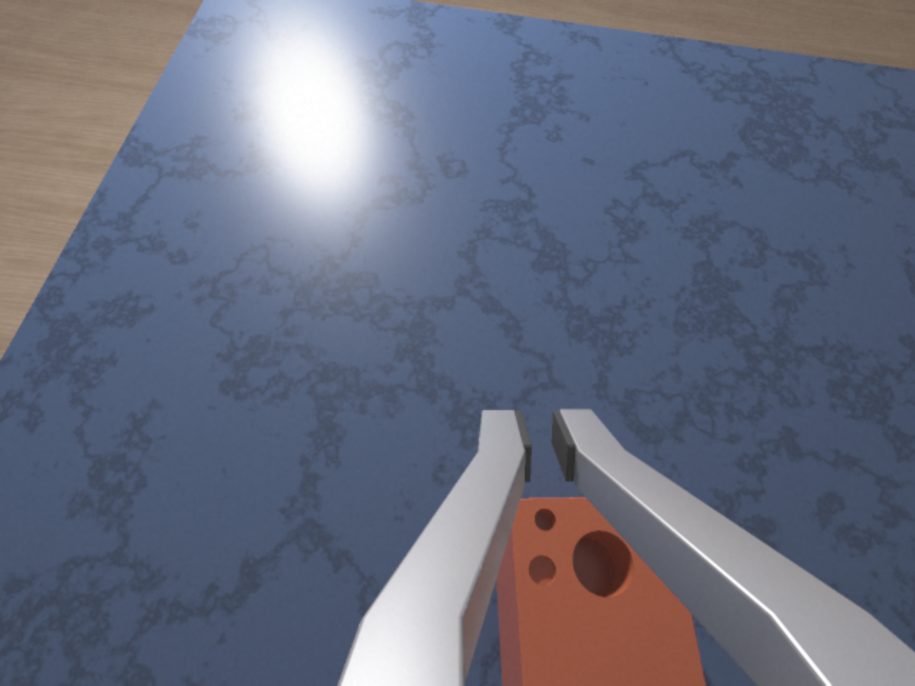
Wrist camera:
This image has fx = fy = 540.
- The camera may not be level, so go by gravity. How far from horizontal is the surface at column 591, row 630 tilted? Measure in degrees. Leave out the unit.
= 0
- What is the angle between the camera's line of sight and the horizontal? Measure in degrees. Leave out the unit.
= 63
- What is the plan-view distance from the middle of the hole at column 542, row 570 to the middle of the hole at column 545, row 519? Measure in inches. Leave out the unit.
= 1
